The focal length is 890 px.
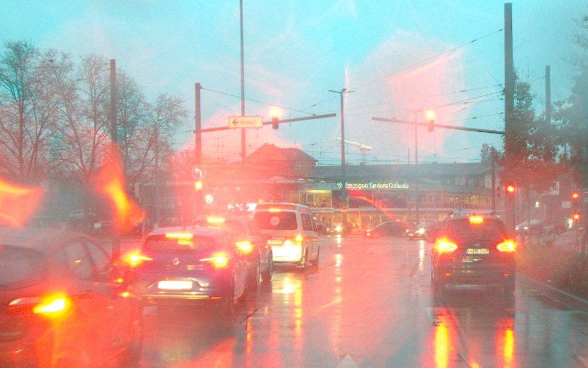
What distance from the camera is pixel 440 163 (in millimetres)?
19437

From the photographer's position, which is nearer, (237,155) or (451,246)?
(451,246)

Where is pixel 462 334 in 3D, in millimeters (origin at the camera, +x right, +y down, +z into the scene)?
(3673, 3123, 18968)

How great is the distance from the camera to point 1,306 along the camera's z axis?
6898mm

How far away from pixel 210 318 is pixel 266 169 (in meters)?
25.5

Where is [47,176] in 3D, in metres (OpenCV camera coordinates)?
(-1.90, -0.05, 7.07)

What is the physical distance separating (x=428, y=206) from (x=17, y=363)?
13.4m

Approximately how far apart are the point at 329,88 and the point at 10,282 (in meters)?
32.9

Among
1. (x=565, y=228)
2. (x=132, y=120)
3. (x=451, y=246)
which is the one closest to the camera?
(x=565, y=228)

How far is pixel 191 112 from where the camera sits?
39.2 meters

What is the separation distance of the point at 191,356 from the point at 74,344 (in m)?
7.27

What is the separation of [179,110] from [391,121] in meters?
9.26

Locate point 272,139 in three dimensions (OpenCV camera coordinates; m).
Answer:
(-0.93, -1.86, 39.55)

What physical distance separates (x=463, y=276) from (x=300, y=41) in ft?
72.0

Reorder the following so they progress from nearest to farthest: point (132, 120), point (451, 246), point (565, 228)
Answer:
point (565, 228) → point (451, 246) → point (132, 120)

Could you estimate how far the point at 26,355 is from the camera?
6.84 m

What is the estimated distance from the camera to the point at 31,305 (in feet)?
22.9

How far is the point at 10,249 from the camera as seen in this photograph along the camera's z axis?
7.04 meters

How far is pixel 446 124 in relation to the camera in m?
39.2

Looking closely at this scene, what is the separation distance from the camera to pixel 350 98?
3942 centimetres

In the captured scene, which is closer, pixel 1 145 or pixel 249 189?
pixel 1 145

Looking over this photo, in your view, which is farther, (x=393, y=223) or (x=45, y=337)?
(x=393, y=223)

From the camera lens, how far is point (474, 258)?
19015mm
